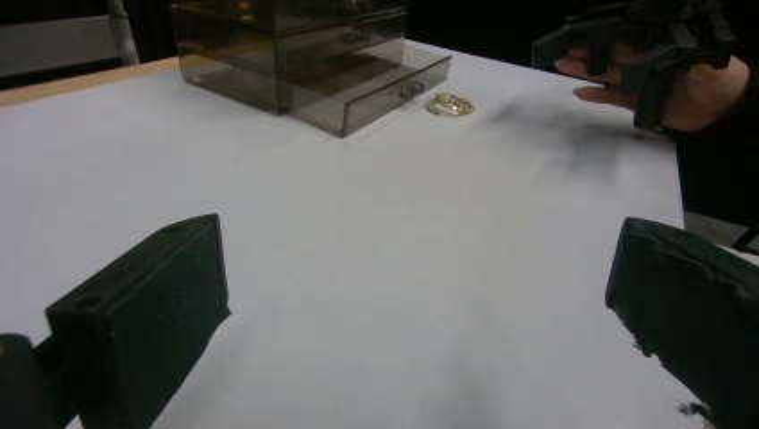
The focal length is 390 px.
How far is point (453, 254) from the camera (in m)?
0.23
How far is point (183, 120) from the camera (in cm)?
33.5
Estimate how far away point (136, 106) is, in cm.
35.0
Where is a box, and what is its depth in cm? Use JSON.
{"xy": [296, 54], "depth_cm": 34.6}
